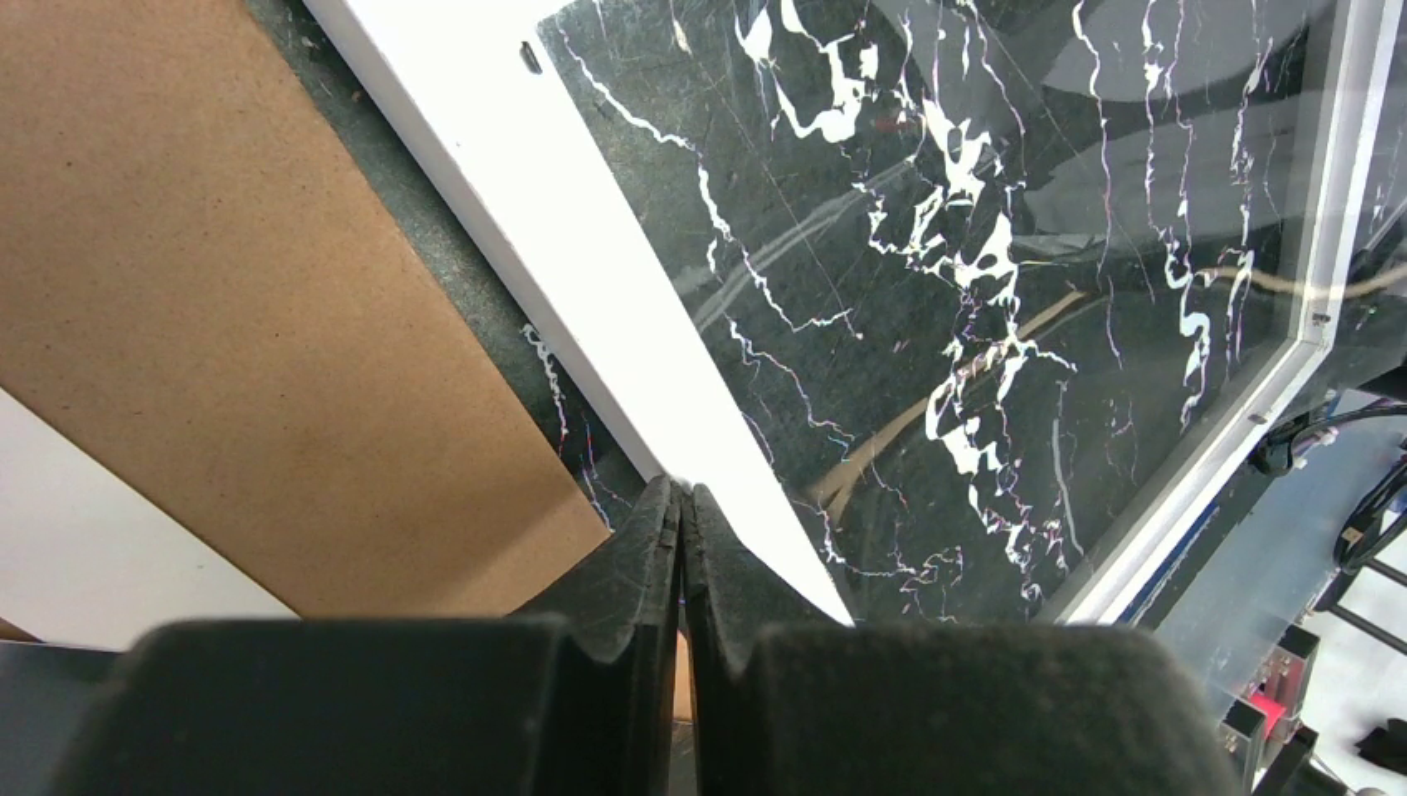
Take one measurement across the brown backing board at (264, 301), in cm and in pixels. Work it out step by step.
Actual span ≈ 5.7 cm
Edges: (69, 436), (388, 216)
Apparent span = √((388 - 69)² + (436 - 216)²) = 388 px
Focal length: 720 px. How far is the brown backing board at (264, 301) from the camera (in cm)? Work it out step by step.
Distance = focal length × actual span / apparent span = 720 × 5.7 / 388 = 10.6 cm
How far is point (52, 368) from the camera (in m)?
0.10
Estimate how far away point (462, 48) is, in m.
0.10
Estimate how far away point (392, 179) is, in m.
0.12
